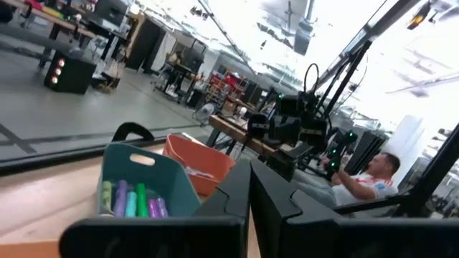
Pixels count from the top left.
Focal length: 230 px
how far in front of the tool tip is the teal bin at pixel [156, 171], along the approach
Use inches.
Close to 12.1in.
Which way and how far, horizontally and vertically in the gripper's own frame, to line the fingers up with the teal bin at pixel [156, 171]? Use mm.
It's 158mm left and 177mm down in the gripper's frame.
